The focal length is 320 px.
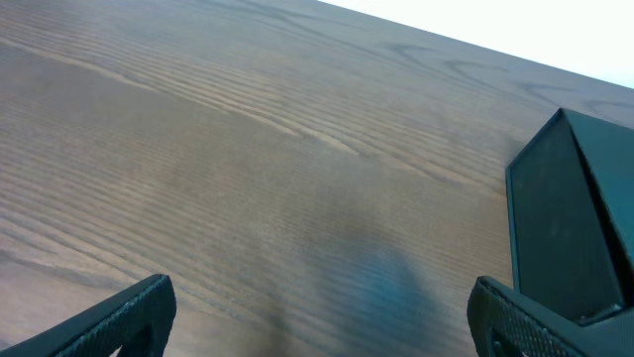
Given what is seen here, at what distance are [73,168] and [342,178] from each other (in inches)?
8.70

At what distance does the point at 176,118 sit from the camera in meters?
0.310

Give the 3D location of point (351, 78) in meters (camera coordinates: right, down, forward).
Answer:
(0.039, -0.126, 0.405)

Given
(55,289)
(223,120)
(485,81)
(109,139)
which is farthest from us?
(485,81)

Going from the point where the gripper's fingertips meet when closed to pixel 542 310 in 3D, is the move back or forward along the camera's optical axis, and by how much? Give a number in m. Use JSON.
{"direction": "back", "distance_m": 0.024}

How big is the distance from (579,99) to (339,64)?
1.162 ft

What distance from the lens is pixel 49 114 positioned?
28.8 centimetres

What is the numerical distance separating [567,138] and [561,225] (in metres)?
0.074

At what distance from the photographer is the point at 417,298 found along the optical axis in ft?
0.749

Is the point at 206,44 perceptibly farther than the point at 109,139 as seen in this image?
Yes

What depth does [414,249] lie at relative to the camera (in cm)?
25.5

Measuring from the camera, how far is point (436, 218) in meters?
0.279

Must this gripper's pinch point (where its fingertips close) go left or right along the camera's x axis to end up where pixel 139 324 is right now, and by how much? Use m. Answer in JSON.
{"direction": "left", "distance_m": 0.044}

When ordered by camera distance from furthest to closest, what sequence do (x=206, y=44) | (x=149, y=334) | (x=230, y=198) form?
(x=206, y=44), (x=230, y=198), (x=149, y=334)

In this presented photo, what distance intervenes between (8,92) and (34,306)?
8.91 inches

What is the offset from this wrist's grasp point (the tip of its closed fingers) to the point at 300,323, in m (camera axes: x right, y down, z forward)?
(-0.011, 0.059, 0.111)

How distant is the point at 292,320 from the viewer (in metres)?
0.206

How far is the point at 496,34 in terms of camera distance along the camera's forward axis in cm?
52.5

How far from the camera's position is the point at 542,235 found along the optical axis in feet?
0.775

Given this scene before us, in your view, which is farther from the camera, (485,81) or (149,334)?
(485,81)

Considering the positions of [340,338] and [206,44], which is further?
[206,44]

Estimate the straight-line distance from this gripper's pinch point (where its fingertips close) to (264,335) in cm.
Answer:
12.5

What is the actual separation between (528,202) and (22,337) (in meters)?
0.361

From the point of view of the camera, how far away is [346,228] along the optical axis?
0.847 feet

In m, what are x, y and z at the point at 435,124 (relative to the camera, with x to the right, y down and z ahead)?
(0.132, -0.063, 0.368)

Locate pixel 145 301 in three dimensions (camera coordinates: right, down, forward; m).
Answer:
(-0.044, 0.031, 0.081)

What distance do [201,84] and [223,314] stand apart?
0.818 feet
